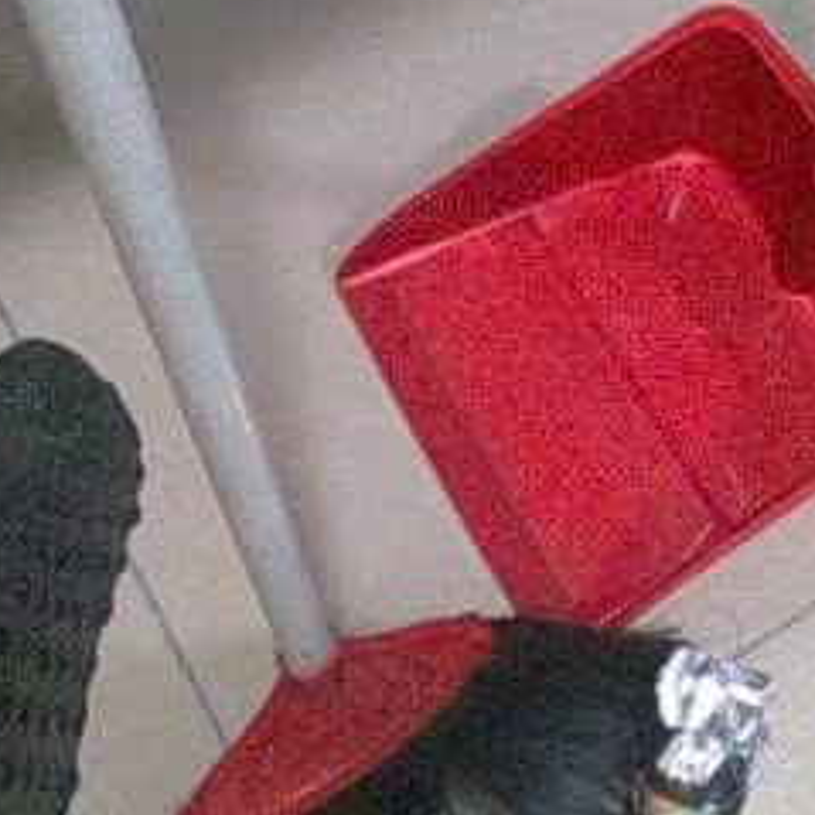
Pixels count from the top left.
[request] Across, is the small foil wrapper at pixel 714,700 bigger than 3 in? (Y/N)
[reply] N
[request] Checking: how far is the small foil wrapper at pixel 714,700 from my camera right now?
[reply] The camera is 25.9 in from the small foil wrapper at pixel 714,700.
